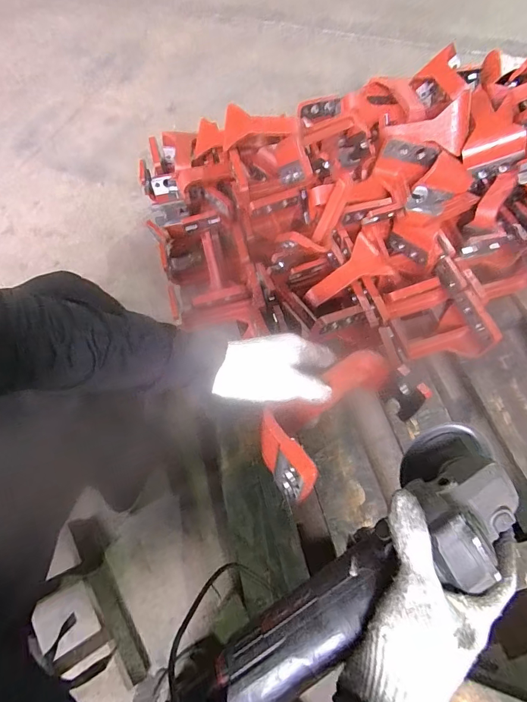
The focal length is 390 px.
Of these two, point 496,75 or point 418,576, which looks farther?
point 496,75

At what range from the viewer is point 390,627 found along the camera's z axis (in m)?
0.25

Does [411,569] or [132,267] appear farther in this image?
[132,267]

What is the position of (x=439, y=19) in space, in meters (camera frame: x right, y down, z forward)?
(0.631, -1.188, 1.370)

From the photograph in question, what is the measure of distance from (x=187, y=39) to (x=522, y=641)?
192.9cm

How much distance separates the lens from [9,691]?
361mm

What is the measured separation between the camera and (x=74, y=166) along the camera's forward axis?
115.9 cm

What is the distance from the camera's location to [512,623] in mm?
643

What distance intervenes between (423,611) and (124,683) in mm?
603

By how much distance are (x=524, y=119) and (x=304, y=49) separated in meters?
0.95

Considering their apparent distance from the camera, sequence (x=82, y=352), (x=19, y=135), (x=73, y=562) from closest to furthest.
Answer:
(x=82, y=352), (x=73, y=562), (x=19, y=135)

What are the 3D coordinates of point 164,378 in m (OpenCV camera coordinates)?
(-0.093, 0.026, 0.363)

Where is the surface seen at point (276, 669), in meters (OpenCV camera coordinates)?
(0.009, 0.225, 0.278)

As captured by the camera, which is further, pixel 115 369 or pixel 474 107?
pixel 474 107

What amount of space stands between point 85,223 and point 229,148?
52.3 centimetres

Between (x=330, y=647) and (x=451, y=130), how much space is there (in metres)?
0.82

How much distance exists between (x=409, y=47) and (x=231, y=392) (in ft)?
5.17

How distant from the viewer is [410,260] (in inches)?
30.41

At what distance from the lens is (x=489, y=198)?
2.376 ft

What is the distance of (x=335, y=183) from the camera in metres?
0.73

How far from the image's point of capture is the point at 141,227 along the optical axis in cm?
101.8

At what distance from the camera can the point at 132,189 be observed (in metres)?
1.12

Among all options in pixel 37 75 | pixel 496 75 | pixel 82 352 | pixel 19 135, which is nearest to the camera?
pixel 82 352
